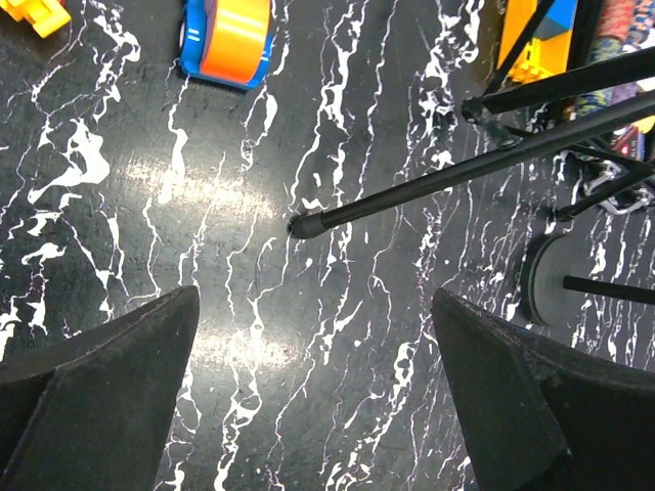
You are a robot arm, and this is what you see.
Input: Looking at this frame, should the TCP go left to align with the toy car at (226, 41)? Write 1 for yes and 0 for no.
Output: 1
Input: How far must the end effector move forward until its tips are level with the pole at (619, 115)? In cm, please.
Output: 10.5
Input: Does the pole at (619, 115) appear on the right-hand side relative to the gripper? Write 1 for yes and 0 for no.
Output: 1
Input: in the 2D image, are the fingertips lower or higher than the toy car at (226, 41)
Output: lower
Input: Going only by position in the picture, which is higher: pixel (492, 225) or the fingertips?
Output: pixel (492, 225)
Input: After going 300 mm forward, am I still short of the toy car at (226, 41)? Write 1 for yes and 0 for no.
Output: 0
